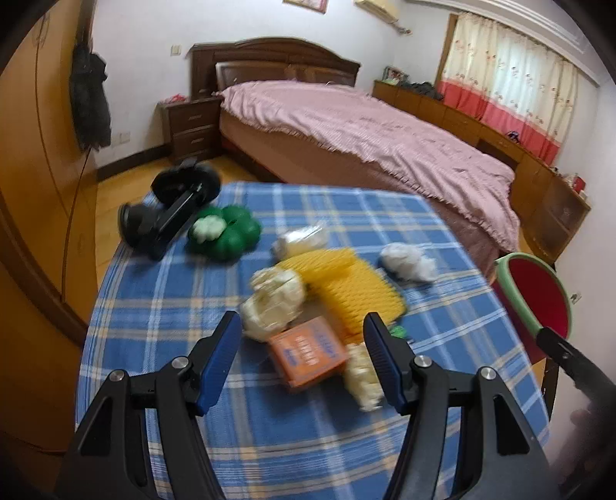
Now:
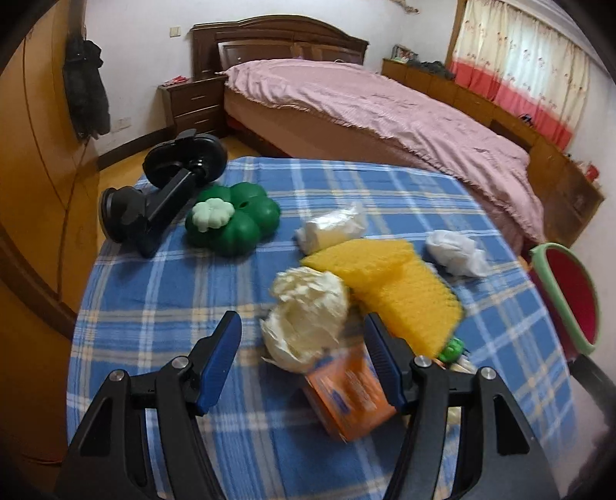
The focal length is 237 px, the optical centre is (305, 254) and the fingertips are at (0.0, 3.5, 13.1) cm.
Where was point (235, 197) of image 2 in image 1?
[226, 216]
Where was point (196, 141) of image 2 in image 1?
[196, 171]
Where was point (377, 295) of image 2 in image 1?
[326, 288]
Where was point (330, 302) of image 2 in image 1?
[288, 290]
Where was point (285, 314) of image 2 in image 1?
[258, 300]
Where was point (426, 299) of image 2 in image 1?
[370, 294]
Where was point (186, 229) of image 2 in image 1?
[187, 239]
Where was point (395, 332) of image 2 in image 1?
[339, 315]
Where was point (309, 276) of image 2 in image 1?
[276, 272]
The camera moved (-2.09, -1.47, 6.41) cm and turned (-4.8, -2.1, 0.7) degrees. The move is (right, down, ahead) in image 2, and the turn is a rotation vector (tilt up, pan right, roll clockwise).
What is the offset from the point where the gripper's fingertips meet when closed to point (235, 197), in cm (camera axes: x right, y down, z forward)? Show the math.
Same point in image 1: (226, 216)
Lens distortion: small
With the camera's turn undone = (226, 216) rotated by (4.8, 2.1, -0.7) degrees = (234, 197)
Disparity in x = 234 - 235 = -1 px, too small to triangulate
Depth ≈ 22.7 cm
Right of the camera ≈ -7.0 cm
Down from the camera ≈ -5.8 cm
Offset = (right, down, depth) - fingertips = (-7.0, -5.8, 22.7) - (0.0, 3.5, 13.1) = (-7.0, -9.3, 9.6) cm
If I closed now, would that point be between the fingertips? no
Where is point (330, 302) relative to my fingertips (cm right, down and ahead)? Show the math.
Same point in image 1: (288, 290)
Lens distortion: small
With the camera's turn undone = (288, 290) rotated by (4.8, 2.1, -0.7) degrees = (297, 270)
Disparity in x = 297 - 330 = -33 px
Pixels from centre = 297 - 305 = -8 px
Depth = (focal length × move right - pixels from centre × move ahead) / disparity = (237 × (-2.09) - (-8) × 6.41) / (-33) = (-495.33 - (-51.28)) / (-33) = -444.05 / (-33) = 13.5 cm
Right of the camera = (x - centre x) × depth / focal length = (330 - 305) × 13.5 / 237 = 1.4 cm
Down from the camera = (y - centre y) × depth / focal length = (302 - 254) × 13.5 / 237 = 2.7 cm
Offset = (right, down, depth) - fingertips = (1.4, 2.7, 13.5) - (0.0, 3.5, 13.1) = (1.4, -0.8, 0.4) cm
If I closed now, would that point be between the fingertips? maybe
